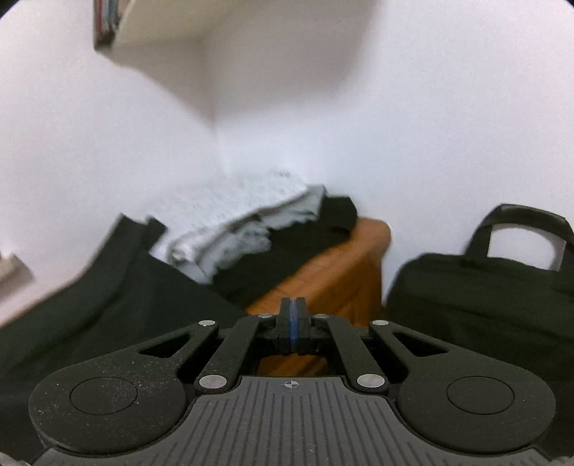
Is point (x=151, y=229) less than 30 inches out from the lens?
Yes.

i need the depth for point (x=504, y=168)
A rough figure will do.
9 inches.

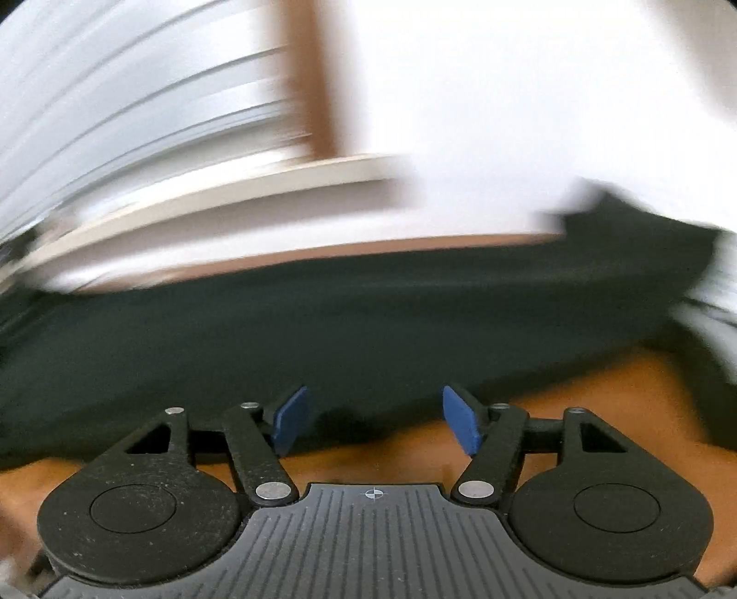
Is point (x=528, y=114) less than 32 inches out from the lens?
Yes.

i need the depth for point (x=283, y=76)
A rough figure will do.
13 inches.

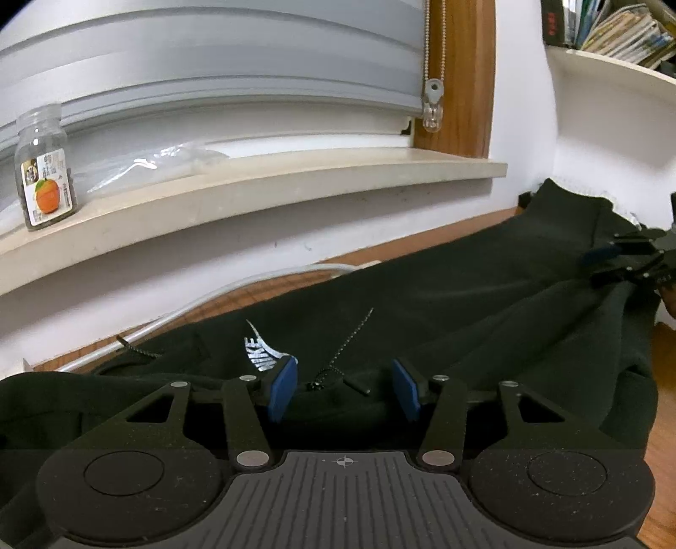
Is point (x=352, y=327) less than 20 inches out from the lens?
Yes.

i need the depth for point (x=232, y=211)
A rough figure will do.
9 inches.

